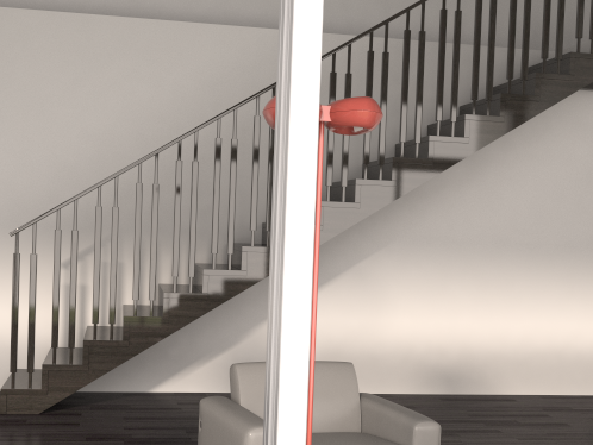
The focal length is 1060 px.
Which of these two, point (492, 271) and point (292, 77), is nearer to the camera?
point (292, 77)

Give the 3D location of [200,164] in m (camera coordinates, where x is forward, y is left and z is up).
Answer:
(8.64, 0.77, 0.47)

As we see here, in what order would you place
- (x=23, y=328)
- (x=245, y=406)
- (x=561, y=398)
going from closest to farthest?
(x=245, y=406), (x=23, y=328), (x=561, y=398)

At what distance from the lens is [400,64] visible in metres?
8.91

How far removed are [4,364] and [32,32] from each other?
261cm

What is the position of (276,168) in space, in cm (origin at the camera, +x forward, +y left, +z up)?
(203, 4, 10)

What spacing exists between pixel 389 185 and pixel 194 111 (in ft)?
5.92

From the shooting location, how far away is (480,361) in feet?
29.7

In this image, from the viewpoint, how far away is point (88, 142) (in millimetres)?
8491

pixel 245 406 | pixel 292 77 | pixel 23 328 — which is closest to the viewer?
pixel 292 77

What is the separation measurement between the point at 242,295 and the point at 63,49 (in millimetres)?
2409

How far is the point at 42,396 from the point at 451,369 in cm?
348

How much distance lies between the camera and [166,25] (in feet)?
28.2

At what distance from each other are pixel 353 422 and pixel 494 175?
427cm

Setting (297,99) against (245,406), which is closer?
(297,99)

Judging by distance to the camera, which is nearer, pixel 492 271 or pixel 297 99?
pixel 297 99

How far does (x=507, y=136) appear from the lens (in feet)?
29.8

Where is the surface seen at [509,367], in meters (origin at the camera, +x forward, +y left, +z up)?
(9.09, -1.85, -1.26)

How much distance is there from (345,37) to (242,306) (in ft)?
7.84

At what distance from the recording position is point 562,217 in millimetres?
9153

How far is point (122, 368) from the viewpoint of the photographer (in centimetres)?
854

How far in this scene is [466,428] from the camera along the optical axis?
7.44m

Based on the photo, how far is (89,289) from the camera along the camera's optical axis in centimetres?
850
